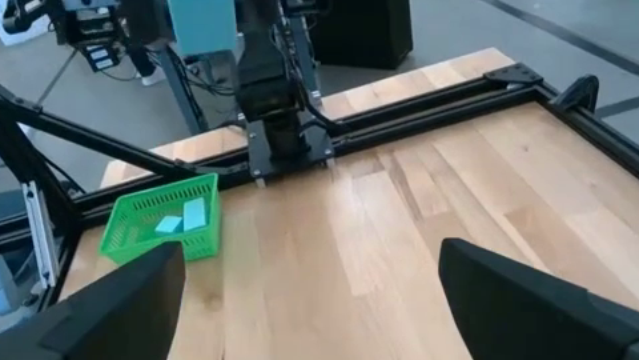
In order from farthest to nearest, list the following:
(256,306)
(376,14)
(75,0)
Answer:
(376,14) → (256,306) → (75,0)

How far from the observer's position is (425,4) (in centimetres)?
328.4

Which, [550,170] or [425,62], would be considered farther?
[425,62]

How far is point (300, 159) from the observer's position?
0.626 meters

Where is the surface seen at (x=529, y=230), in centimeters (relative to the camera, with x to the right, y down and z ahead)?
(22.0, 5.3, 47.8)

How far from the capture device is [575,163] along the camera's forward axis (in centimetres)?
54.1

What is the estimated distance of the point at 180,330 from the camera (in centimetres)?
46.0

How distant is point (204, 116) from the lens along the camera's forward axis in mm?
1977

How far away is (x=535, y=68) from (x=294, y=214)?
215.8cm

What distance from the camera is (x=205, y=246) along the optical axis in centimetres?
52.6

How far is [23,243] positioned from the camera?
63.1 cm

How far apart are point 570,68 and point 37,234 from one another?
2.417 m

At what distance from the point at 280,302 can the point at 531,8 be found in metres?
3.039

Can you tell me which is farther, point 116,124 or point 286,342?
point 116,124

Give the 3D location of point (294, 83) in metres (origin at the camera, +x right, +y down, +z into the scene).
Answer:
(-0.034, -0.130, 0.584)

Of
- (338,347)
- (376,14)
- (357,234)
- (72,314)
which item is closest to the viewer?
(72,314)

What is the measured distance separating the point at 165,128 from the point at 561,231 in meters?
2.303

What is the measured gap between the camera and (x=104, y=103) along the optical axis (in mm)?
2915

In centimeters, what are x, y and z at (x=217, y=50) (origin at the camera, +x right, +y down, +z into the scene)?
(-4.5, -5.7, 18.7)

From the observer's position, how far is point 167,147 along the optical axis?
77.3cm

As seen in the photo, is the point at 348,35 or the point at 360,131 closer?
the point at 360,131

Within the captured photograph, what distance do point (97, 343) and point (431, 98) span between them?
0.667 meters

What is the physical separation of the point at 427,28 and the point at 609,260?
2.763 m
